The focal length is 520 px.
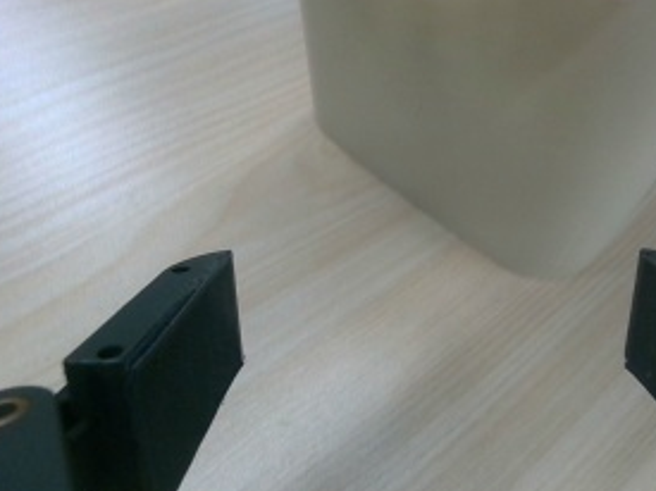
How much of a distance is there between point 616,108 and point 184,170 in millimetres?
160

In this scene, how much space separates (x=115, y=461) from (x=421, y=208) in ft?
0.492

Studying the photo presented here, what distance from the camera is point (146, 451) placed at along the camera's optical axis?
0.069 metres

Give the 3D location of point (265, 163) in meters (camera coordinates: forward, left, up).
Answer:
(0.217, 0.025, 0.034)

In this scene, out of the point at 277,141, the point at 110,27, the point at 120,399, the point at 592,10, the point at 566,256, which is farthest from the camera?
the point at 110,27

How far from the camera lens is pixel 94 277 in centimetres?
18.6

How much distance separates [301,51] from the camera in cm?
26.5

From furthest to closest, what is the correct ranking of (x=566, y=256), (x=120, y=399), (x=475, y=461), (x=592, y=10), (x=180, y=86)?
(x=180, y=86)
(x=566, y=256)
(x=475, y=461)
(x=592, y=10)
(x=120, y=399)

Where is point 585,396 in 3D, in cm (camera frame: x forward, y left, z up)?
(15.2, -8.0, -4.7)

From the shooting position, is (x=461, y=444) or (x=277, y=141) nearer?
(x=461, y=444)

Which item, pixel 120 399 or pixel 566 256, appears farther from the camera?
pixel 566 256

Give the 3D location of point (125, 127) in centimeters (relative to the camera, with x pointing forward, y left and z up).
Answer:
(23.2, 8.6, 5.1)

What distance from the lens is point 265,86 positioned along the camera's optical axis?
0.248m

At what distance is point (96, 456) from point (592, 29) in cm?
12.2

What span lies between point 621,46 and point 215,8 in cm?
23.9

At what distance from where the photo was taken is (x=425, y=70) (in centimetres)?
15.4

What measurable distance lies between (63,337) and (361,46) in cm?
13.4

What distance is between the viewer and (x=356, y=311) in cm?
17.4

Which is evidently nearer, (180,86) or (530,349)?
(530,349)

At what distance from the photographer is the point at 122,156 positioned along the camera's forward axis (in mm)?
221

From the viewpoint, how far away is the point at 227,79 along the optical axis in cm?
25.2

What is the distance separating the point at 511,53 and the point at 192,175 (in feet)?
0.441

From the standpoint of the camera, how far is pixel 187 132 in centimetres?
22.9
